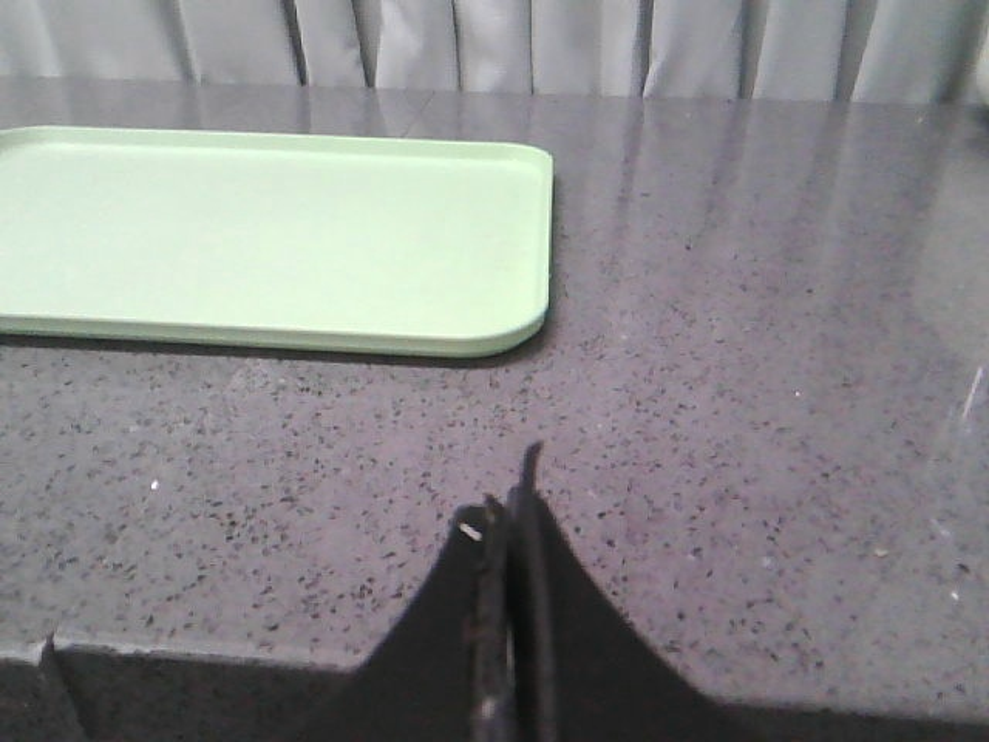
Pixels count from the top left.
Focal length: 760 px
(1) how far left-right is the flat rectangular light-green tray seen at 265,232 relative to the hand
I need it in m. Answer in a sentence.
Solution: The left-right offset of the flat rectangular light-green tray seen at 265,232 with respect to the end effector is 0.121 meters to the left.
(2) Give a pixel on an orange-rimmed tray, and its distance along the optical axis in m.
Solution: No orange-rimmed tray in view, so I can't say.
